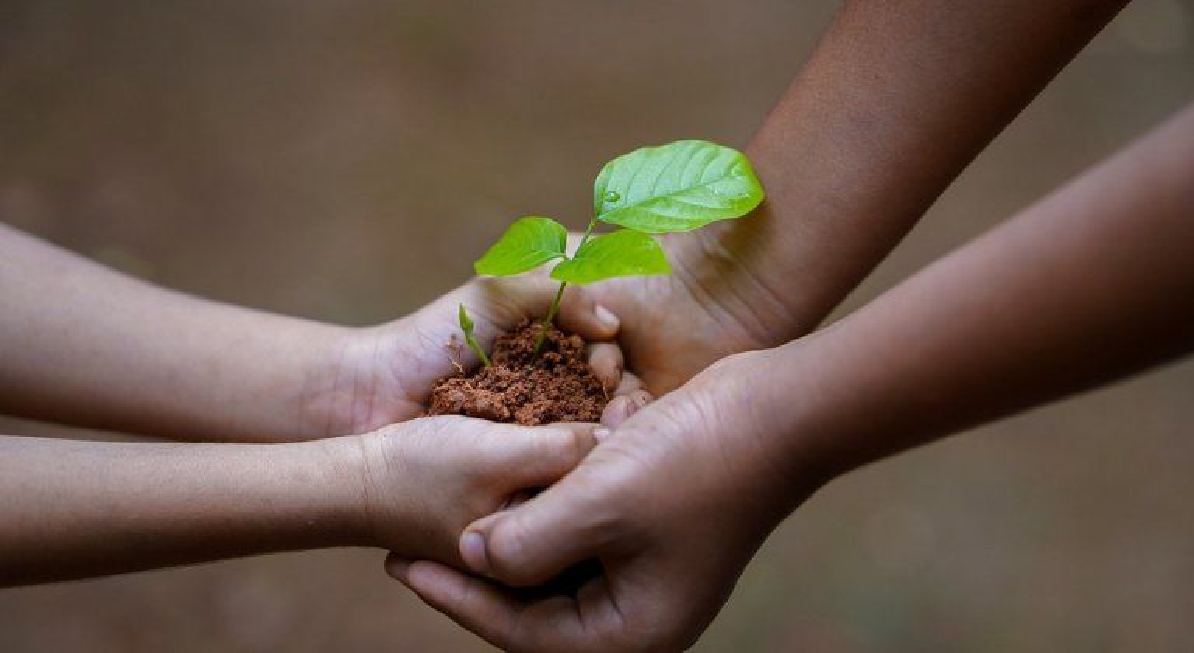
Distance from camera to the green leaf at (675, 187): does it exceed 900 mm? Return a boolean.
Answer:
false
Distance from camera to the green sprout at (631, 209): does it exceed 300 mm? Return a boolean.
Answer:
true
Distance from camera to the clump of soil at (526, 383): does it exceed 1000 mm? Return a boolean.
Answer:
false
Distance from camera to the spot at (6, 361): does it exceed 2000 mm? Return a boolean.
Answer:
false
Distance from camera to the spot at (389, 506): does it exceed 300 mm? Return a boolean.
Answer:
true
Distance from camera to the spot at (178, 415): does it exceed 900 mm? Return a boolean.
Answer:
false
